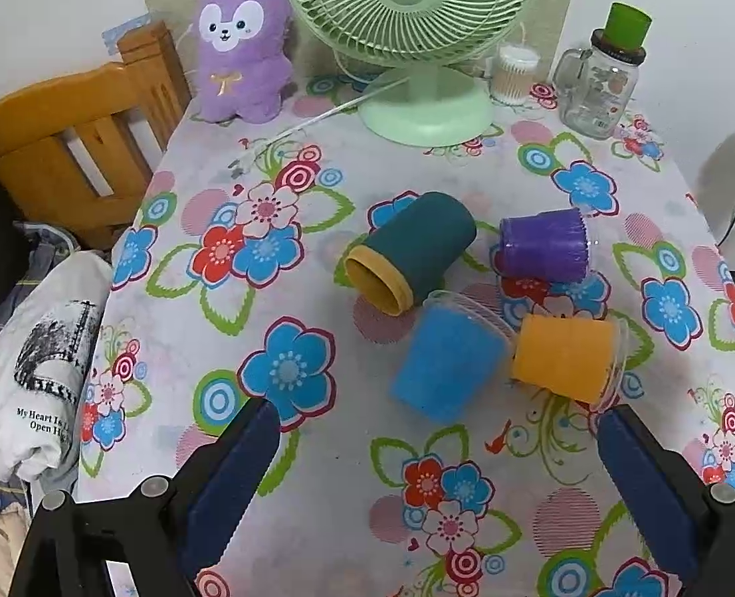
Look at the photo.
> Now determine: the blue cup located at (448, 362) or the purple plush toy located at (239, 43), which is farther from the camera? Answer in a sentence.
Ranking the blue cup located at (448, 362) and the purple plush toy located at (239, 43) by depth, the farther comes out as the purple plush toy.
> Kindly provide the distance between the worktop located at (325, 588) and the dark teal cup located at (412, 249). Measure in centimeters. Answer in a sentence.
The distance of the worktop located at (325, 588) from the dark teal cup located at (412, 249) is about 27.5 centimetres.
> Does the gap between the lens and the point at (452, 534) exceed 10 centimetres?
Yes.
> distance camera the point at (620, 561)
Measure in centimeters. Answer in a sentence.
The point at (620, 561) appears at a camera distance of 23.1 centimetres.
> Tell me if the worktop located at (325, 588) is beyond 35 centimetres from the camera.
No.
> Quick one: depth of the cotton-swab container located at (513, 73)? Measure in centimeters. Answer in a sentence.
From the look of it, the cotton-swab container located at (513, 73) is 45.0 centimetres from the camera.
